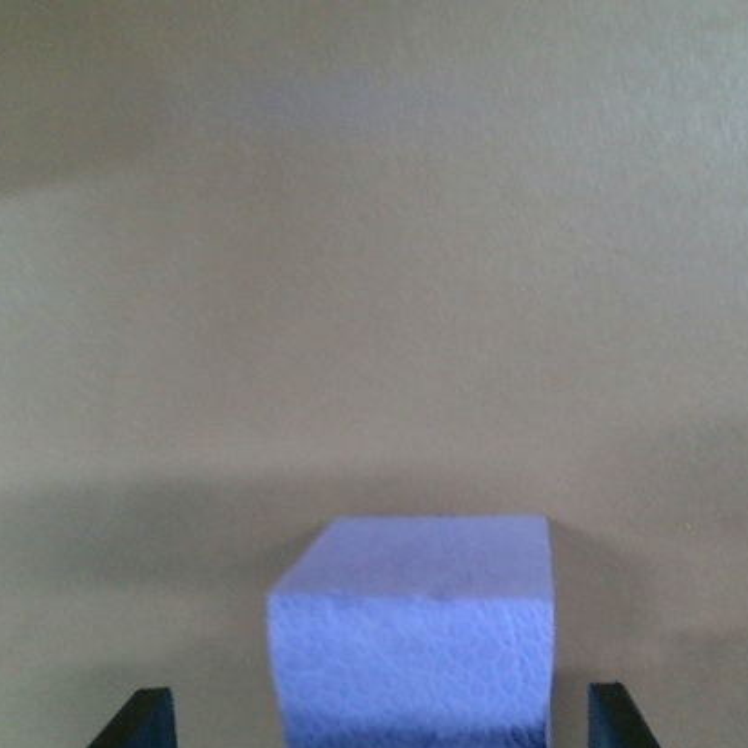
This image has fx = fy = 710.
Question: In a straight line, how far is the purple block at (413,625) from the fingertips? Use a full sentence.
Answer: The distance separating the purple block at (413,625) from the fingertips is 4 cm.

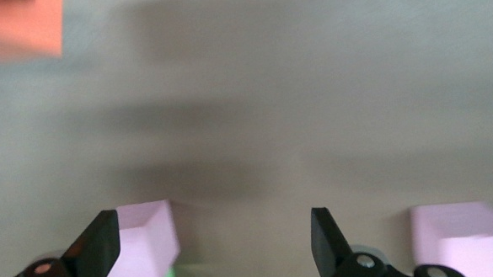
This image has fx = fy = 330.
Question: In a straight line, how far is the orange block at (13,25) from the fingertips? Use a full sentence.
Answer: The distance separating the orange block at (13,25) from the fingertips is 18 cm.

